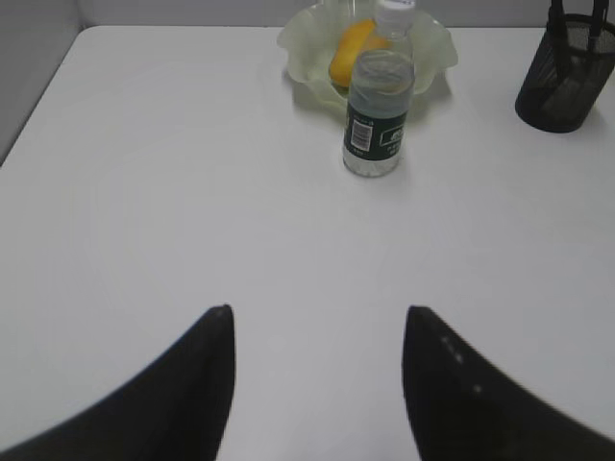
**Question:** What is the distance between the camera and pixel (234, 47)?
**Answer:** Roughly 64.6 centimetres.

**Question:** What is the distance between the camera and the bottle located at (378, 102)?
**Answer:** Roughly 42.0 centimetres.

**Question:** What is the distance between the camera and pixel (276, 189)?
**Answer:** Roughly 47.5 centimetres.

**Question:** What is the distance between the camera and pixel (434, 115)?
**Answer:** Roughly 55.7 centimetres.

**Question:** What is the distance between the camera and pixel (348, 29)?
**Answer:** Roughly 59.1 centimetres.

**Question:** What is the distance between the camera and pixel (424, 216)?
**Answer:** Roughly 45.5 centimetres.

